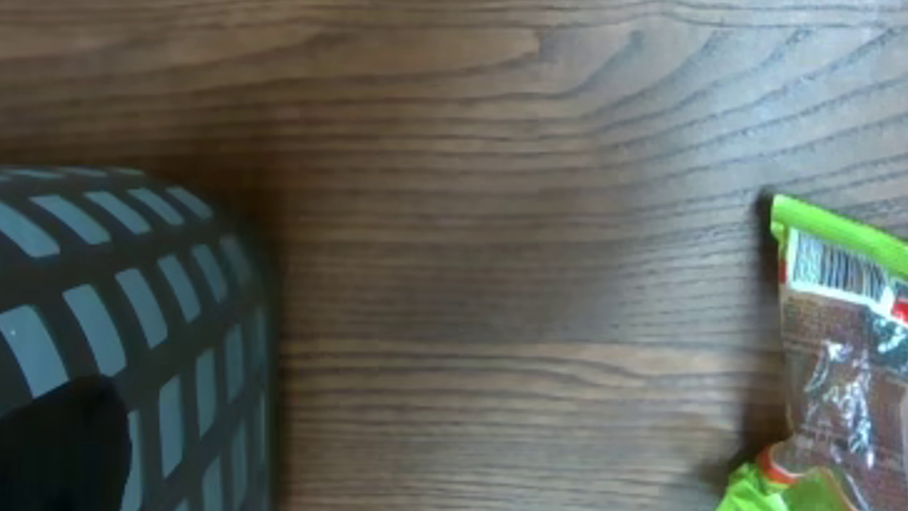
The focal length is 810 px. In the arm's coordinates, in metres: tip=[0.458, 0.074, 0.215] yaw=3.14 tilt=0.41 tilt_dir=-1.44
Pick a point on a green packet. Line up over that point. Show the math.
Green packet: pixel (851, 507)
Where the gripper would land: (572, 197)
Offset right in the image ≈ 0.094 m
Offset up in the image ≈ -0.095 m
Image right, in the arm's axes = (cos(yaw), sin(yaw)) = (cos(3.14), sin(3.14)) = (-1.000, 0.002)
Image up, in the arm's axes = (-sin(yaw), cos(yaw)) = (-0.002, -1.000)
Move = offset right × image right + offset up × image up = 0.094 × (-1.000, 0.002) + (-0.095) × (-0.002, -1.000) = (-0.094, 0.095) m
Goal = tip + move = (0.458, 0.074) + (-0.094, 0.095) = (0.364, 0.169) m
Distance to move = √((-0.094)² + 0.095²) = 0.134 m
Lined up before moving (within 0.02 m)? 0.134 ≥ 0.02, so no
